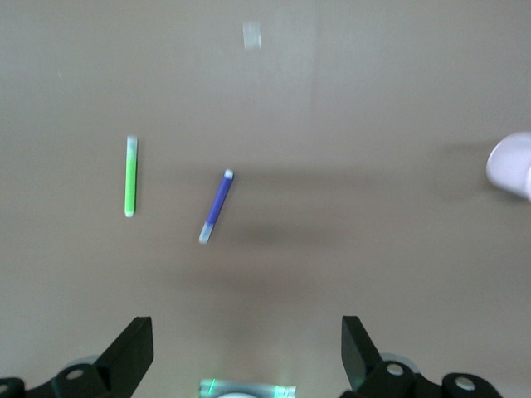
Up or down from the gripper's aim in the wrist cam: how far to the green pen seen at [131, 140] (cm)? Digits only. Count down as positive.
-13

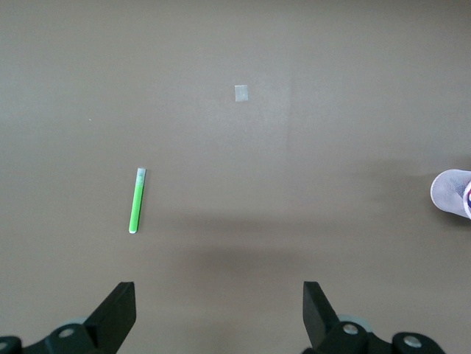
Up or down from the gripper's aim in the wrist cam: how far to the small pale scrap seen at [241, 88] (cm)? Digits only. Use signs: + is down.
-20

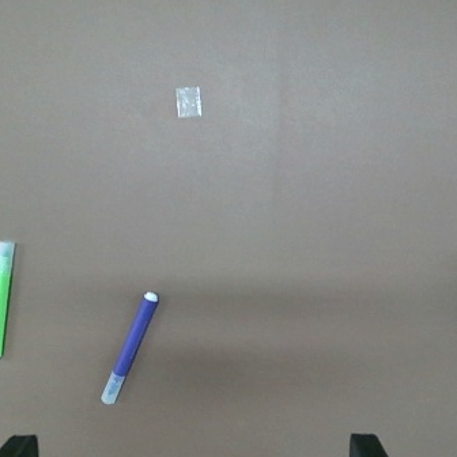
Up or down from the gripper's aim in the wrist cam: how far to the small pale scrap (cm)? Digits only. Positive means down.
-17

